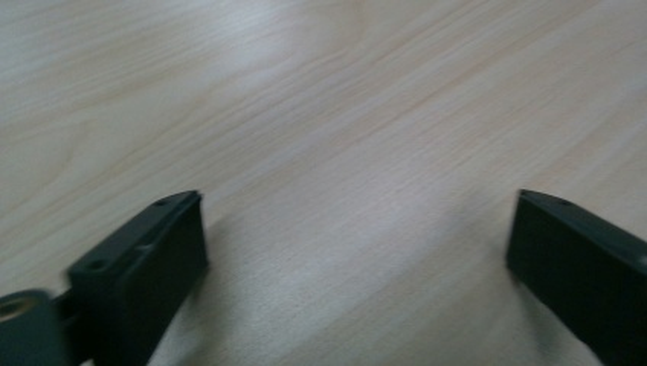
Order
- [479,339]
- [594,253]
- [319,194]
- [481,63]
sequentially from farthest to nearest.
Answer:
[481,63] > [319,194] > [479,339] > [594,253]

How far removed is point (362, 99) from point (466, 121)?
0.039 m

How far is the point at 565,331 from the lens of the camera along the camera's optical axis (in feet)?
0.292

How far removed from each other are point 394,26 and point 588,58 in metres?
0.081

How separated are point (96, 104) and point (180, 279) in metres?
0.091

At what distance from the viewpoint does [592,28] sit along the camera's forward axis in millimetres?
146

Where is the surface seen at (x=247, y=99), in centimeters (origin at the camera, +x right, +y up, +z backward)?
(-2.8, 3.2, -12.6)

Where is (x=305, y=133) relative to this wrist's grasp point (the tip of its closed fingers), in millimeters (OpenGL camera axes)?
(-16, 24, -6)

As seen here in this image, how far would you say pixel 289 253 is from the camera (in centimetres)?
9.8

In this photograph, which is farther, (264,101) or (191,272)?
(264,101)

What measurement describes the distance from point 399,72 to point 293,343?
10.6 centimetres

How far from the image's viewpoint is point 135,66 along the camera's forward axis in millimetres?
135

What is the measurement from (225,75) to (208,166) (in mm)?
43

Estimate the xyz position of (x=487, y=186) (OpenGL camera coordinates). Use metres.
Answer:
(0.054, -0.001, -0.108)

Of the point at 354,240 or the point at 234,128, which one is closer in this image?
the point at 354,240

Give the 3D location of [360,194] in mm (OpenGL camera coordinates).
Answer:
(13, -4, -107)

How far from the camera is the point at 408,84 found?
0.426 feet

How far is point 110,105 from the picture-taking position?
0.410 ft

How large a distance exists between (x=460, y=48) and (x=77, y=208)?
0.512 ft

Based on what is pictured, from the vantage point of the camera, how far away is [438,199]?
106 mm

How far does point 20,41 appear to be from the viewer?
5.54 inches

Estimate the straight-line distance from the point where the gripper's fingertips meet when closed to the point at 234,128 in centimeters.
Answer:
5.0

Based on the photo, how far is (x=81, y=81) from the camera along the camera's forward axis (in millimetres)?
131

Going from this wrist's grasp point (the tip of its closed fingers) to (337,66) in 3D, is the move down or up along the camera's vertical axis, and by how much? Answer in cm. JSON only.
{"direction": "up", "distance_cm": 5.4}

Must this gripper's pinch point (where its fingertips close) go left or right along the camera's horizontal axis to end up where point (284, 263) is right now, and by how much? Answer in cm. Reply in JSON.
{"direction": "left", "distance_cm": 2.2}

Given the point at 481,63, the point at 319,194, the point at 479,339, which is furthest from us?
the point at 481,63

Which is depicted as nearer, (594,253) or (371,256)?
(594,253)
